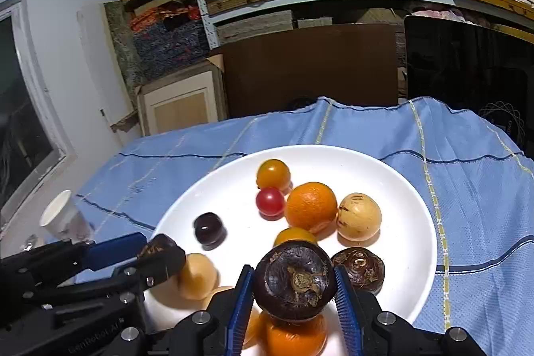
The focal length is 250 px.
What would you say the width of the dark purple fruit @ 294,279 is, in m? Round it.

Just about 0.04 metres.

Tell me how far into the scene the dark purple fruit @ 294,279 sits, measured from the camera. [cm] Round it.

It's about 11 centimetres away.

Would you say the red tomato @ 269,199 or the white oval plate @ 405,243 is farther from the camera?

Farther: the red tomato

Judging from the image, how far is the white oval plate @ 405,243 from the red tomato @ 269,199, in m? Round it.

roughly 0.13 metres

